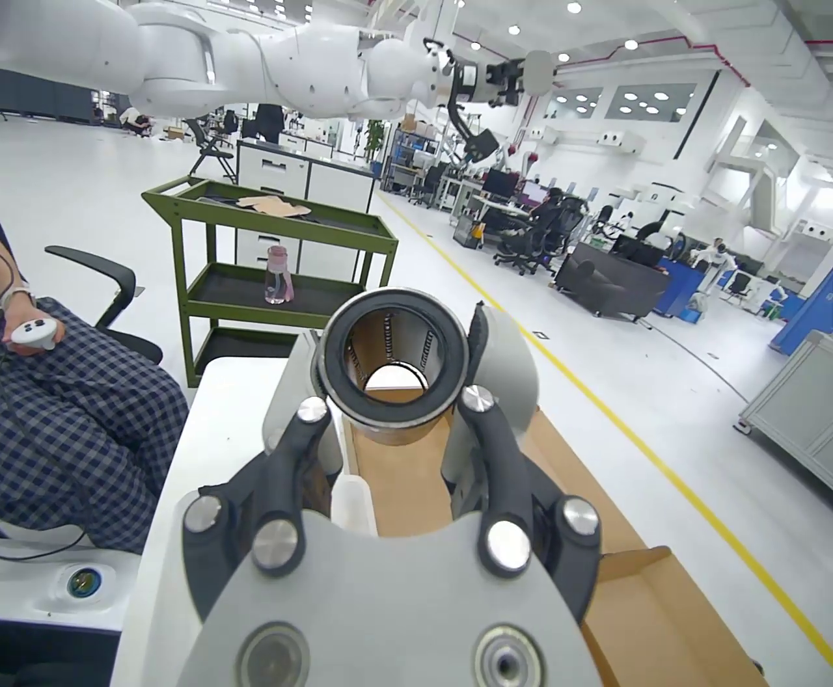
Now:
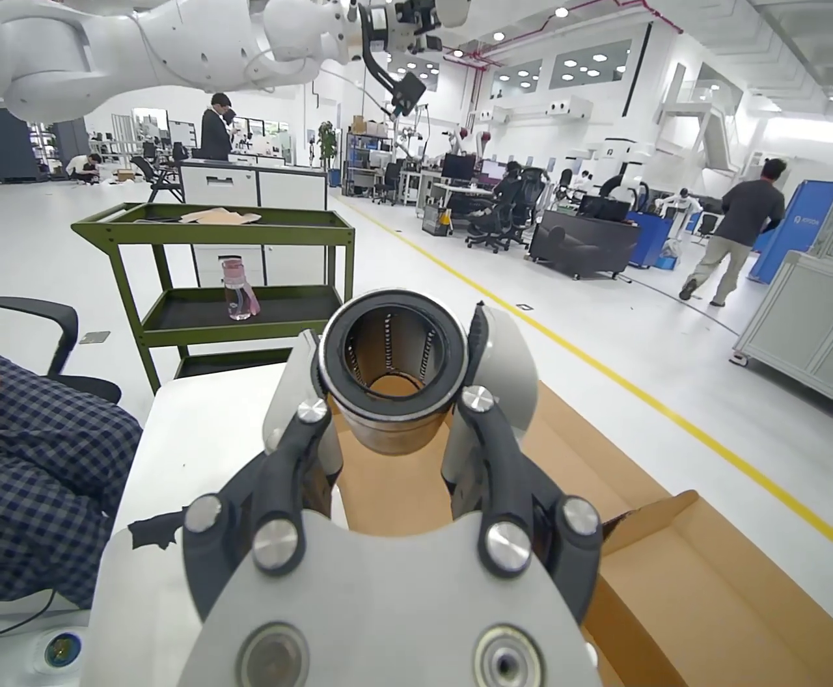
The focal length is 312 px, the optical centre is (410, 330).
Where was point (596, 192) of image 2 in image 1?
[633, 234]
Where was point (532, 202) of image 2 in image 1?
[567, 231]
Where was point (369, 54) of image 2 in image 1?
[454, 105]
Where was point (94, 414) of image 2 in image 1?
[144, 374]
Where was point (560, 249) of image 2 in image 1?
[586, 283]
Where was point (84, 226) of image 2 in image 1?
[154, 197]
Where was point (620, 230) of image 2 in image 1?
[650, 276]
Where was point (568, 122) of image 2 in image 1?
[617, 155]
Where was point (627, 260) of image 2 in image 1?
[651, 306]
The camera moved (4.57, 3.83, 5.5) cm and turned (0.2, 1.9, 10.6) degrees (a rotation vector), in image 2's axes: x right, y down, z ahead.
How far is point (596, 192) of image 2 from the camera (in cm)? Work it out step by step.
Same point in image 1: (633, 234)
Lens distortion: too large to triangulate
Depth by eye ≈ 318.7 cm
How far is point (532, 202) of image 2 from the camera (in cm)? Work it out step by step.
Same point in image 1: (567, 231)
Lens distortion: small
Corrected for the turn = (567, 231) rotated by (-0.2, -1.9, -10.6) degrees = (534, 208)
Shift in y = 208 − 202 = 6 px, too small to triangulate
Depth by eye ≈ 381.5 cm
